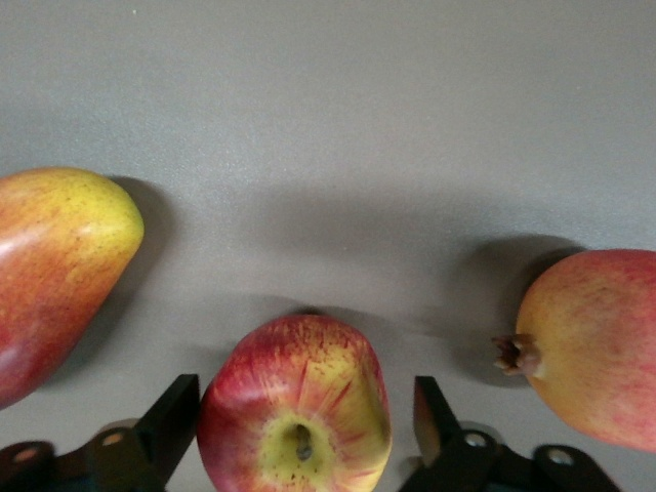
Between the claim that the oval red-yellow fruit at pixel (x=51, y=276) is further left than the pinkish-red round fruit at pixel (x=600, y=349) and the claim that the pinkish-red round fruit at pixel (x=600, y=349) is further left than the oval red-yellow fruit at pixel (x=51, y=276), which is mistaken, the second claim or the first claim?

the second claim

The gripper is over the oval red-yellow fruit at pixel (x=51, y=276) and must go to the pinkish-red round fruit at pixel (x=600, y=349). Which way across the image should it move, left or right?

right

